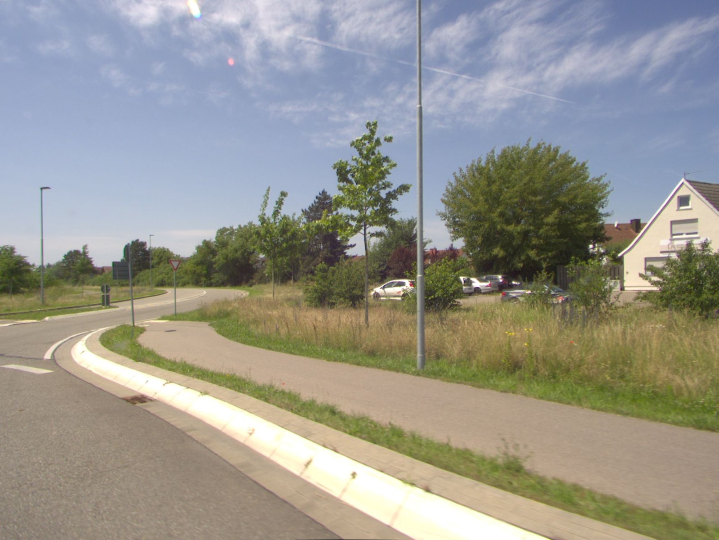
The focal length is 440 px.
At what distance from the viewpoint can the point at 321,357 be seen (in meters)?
9.34

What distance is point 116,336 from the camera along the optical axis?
38.8ft

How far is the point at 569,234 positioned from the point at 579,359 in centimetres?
4171

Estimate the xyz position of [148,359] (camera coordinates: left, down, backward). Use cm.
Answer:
(399, 163, -820)

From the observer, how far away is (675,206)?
34522 millimetres

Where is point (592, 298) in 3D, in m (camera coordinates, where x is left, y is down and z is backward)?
(-6.51, 0.77, -12.60)

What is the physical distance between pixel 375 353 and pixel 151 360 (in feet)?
14.4

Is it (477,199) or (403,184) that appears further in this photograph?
(477,199)

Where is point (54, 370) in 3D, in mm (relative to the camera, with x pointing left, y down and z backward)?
(5454, 1727, -7664)

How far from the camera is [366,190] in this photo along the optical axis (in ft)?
40.9

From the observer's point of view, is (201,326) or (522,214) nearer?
(201,326)

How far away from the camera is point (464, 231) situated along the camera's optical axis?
41835 millimetres

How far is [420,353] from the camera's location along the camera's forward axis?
26.5ft

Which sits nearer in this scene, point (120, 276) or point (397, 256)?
point (397, 256)

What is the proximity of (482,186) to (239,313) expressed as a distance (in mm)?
28144

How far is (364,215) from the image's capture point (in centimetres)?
1307

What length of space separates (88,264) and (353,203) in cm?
4485

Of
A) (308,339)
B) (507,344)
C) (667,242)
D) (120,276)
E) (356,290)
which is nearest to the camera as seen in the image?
(507,344)

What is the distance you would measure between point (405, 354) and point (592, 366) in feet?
11.5

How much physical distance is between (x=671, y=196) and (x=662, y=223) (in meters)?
2.00

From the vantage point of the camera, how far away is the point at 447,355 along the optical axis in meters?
8.66

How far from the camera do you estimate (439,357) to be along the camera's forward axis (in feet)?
28.8

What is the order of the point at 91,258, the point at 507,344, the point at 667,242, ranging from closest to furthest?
the point at 507,344, the point at 667,242, the point at 91,258
